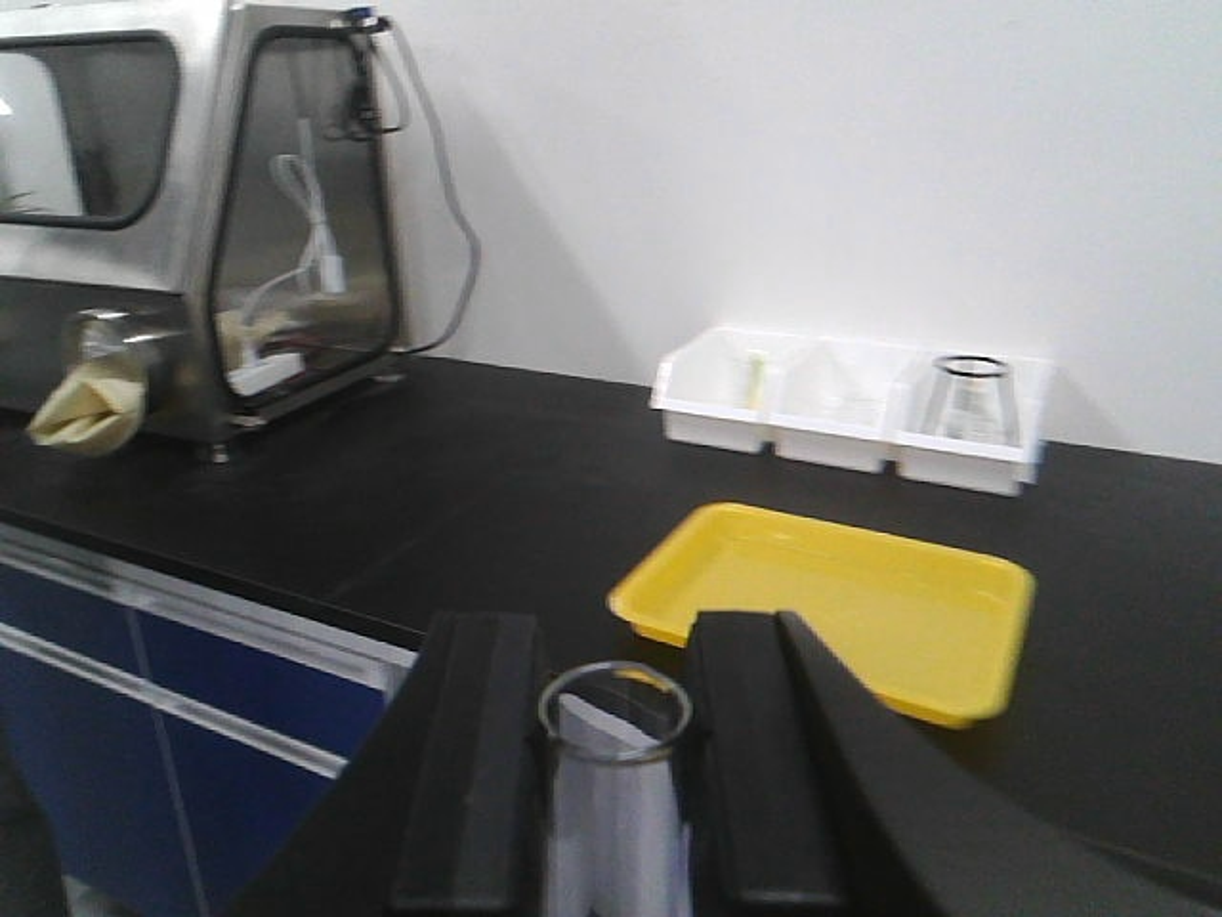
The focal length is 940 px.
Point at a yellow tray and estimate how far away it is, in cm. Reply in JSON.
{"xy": [927, 619], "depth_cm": 87.5}
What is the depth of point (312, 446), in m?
1.344
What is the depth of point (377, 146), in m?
1.491
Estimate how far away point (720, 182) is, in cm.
138.0
